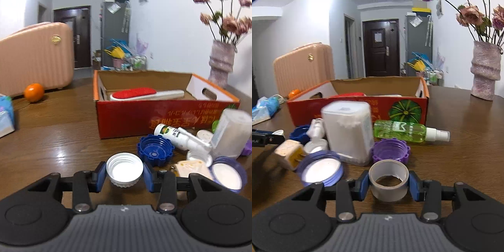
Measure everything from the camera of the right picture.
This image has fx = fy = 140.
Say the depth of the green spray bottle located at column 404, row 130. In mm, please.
225 millimetres from the camera.
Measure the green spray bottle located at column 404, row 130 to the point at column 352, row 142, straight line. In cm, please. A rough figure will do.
Around 9 centimetres.
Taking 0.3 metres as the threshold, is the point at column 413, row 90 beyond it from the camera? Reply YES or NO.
YES
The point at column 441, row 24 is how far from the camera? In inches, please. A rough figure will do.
63 inches or so.
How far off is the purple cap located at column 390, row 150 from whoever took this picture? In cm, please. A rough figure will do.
It's about 20 centimetres away.
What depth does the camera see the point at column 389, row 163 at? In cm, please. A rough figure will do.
15 centimetres from the camera.
